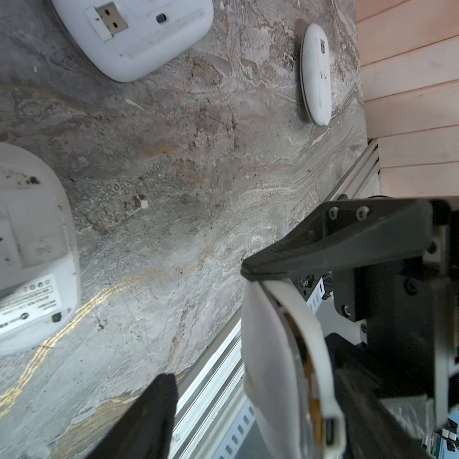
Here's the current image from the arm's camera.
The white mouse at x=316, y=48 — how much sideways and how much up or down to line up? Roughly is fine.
Relative to where the gripper currently aims, the white mouse at x=316, y=48 lies 7 centimeters right and 14 centimeters up.
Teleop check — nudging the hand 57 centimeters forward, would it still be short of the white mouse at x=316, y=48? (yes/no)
no
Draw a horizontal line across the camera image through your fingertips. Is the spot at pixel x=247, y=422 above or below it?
In the camera image, the spot at pixel x=247, y=422 is below the fingertips.
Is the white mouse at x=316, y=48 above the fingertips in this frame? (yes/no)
Yes.
